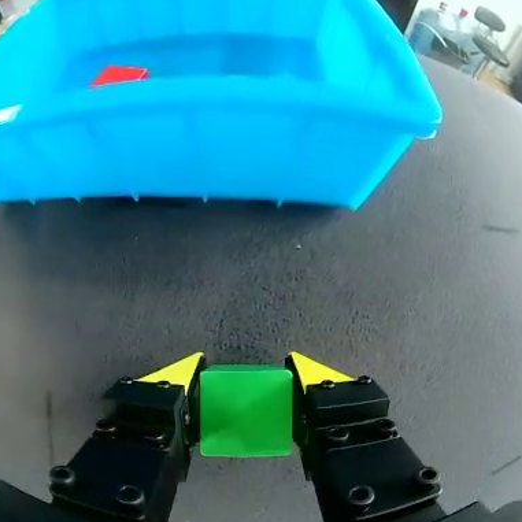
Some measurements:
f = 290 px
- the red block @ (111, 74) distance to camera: 5 inches
